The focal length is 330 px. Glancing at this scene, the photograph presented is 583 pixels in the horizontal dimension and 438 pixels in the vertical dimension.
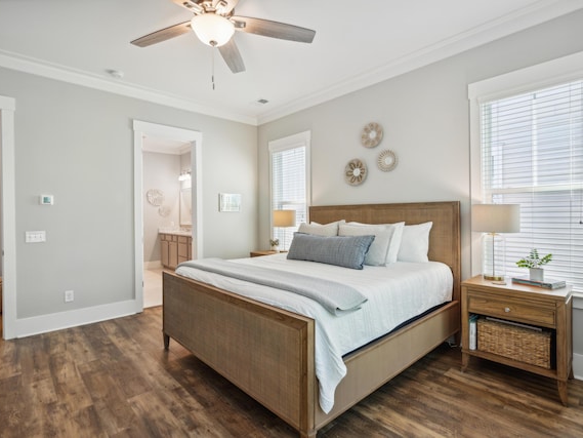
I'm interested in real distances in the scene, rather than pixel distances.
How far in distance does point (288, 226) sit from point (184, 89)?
2.21 metres

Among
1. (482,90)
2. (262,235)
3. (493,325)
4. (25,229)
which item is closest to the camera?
(493,325)

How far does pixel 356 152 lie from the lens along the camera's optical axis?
13.0 ft

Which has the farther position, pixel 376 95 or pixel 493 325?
pixel 376 95

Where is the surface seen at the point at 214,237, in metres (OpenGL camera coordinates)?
(-1.15, -0.28, -4.96)

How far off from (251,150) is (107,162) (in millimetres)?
2174

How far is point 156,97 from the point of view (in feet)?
14.2

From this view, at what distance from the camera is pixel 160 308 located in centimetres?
442

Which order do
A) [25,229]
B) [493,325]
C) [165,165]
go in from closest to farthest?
[493,325] → [25,229] → [165,165]

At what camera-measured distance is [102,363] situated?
109 inches

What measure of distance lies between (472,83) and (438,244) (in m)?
1.50

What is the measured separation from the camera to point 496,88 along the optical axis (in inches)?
110

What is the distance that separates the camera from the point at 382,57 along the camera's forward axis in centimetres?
336

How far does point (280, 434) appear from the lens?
6.05ft

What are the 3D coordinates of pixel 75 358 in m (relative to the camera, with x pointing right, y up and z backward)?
(-1.89, -1.22, -2.89)

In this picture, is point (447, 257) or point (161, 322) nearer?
point (447, 257)

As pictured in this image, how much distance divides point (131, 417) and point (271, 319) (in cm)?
110

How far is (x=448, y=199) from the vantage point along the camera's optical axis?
3.13 m

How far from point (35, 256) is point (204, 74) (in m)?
2.68

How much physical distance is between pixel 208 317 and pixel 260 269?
53 cm

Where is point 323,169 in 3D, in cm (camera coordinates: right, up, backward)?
(42, 65, -437)

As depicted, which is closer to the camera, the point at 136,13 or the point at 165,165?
the point at 136,13

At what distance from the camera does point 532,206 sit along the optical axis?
264cm
